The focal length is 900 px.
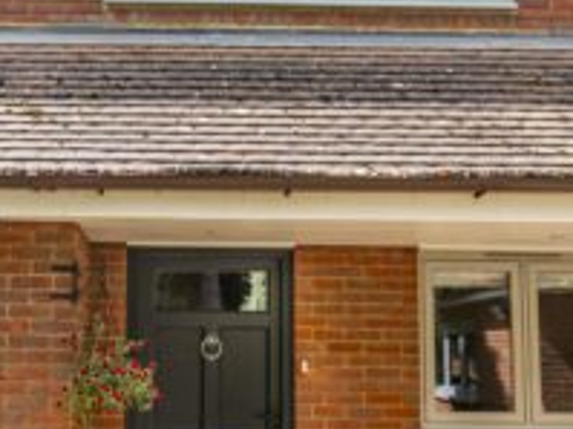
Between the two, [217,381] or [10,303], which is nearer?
[10,303]

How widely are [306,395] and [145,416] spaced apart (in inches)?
44.3

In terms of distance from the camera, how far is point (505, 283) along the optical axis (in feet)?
22.0

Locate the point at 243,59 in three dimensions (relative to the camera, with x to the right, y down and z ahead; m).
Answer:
(-0.32, -1.05, 6.21)

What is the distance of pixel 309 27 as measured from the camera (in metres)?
6.59

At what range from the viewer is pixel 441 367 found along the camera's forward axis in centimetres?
649

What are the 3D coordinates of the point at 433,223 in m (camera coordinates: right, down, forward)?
(0.82, 0.06, 5.37)

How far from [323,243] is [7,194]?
7.51ft

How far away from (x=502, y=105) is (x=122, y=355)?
9.44ft

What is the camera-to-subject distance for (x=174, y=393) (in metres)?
6.24

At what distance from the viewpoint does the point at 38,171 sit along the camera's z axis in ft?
15.9

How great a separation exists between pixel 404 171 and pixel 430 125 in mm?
670

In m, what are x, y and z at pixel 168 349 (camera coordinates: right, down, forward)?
(-0.84, 0.96, 6.28)

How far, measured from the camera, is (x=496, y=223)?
5.38 metres

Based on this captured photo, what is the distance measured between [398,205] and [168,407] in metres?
2.25

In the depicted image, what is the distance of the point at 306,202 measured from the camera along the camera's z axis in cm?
515

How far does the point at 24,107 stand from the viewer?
5485mm

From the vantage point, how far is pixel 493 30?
22.1 feet

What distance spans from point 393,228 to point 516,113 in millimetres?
1081

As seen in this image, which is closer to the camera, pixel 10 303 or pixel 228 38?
pixel 10 303
